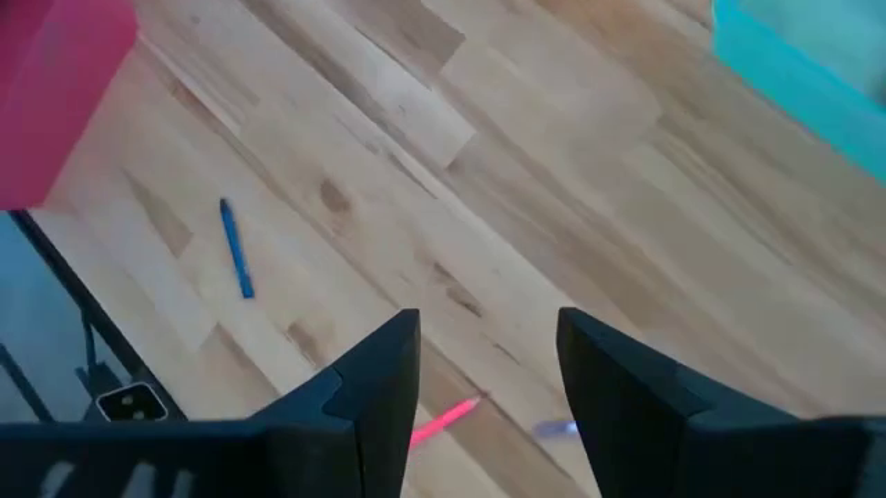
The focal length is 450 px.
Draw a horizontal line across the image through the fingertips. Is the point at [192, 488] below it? yes
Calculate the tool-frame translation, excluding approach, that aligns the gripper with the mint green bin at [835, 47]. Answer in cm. right: 20.1 centimeters, up: 7.4 centimeters
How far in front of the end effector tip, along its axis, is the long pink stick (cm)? 16.4 centimeters
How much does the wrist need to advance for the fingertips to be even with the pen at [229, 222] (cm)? 26.9 centimeters
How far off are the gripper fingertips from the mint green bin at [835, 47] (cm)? 27.6 centimeters
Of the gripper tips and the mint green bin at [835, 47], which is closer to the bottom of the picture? the gripper tips
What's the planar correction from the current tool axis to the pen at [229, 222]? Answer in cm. left: 20.2 centimeters, down: 5.7 centimeters
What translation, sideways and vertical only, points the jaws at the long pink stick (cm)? left: 0.5 centimeters, down: 16.5 centimeters
